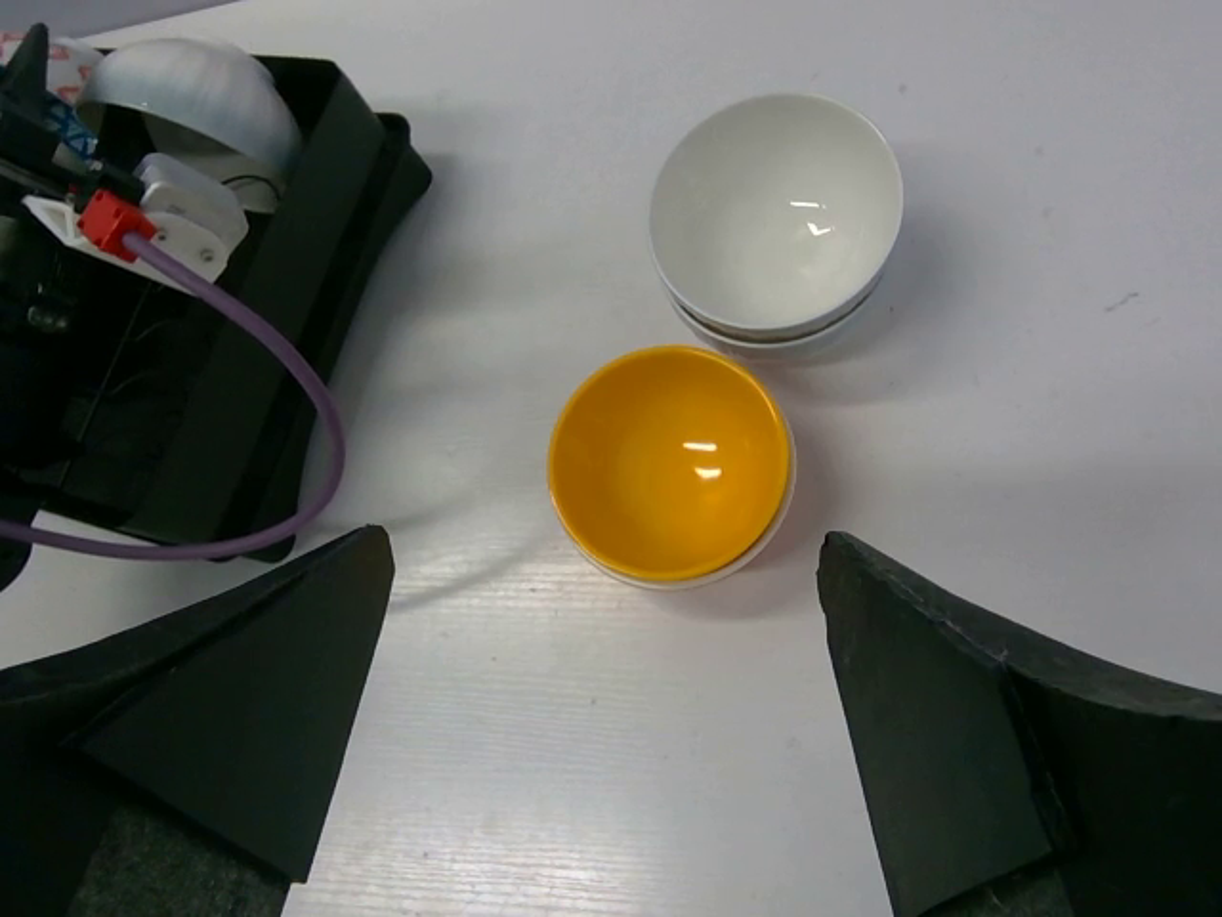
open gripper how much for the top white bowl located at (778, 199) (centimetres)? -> Approx. 11.2 cm
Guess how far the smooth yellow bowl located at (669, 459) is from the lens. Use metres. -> Approx. 0.381 m
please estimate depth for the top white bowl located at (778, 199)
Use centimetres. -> Approx. 36.3 cm
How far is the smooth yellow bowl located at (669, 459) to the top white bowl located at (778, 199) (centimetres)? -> Approx. 13.7 cm
